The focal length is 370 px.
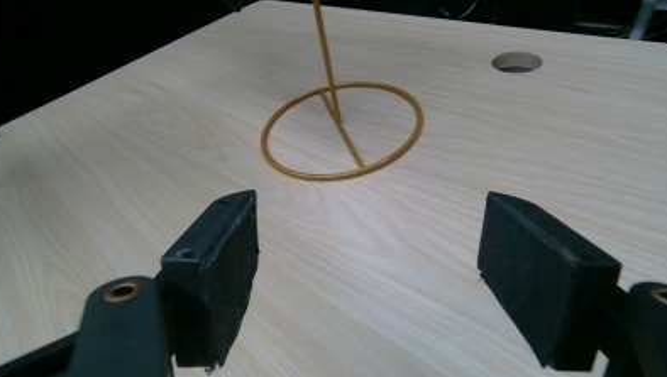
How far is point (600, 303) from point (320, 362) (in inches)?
6.66

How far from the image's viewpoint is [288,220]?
28.9 centimetres

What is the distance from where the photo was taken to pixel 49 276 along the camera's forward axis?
0.296 metres

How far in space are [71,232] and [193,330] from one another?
0.336 m

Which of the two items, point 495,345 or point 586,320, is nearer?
point 586,320

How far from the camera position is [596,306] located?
0.066 meters

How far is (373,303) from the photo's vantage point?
0.740 ft

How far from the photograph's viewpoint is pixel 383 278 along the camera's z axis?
237mm

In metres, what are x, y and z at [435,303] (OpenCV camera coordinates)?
(0.061, 0.068, 0.218)

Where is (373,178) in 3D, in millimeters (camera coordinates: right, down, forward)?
(33, -8, 304)

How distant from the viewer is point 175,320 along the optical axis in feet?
0.226

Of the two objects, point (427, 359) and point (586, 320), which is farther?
point (427, 359)

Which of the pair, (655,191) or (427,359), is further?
(655,191)

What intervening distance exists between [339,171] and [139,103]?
0.341m

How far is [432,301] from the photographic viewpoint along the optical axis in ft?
0.718

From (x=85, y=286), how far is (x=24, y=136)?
0.353 m

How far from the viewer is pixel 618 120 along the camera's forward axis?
0.980 feet

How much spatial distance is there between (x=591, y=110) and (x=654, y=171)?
0.262 ft

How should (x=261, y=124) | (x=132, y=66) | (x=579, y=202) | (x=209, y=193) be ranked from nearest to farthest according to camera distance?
(x=579, y=202), (x=209, y=193), (x=261, y=124), (x=132, y=66)

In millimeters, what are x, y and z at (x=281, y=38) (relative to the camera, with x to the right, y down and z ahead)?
(-80, -234, 568)

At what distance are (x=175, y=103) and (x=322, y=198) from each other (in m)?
0.291

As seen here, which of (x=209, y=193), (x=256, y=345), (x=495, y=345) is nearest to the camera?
(x=495, y=345)

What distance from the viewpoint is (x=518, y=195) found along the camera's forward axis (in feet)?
0.865
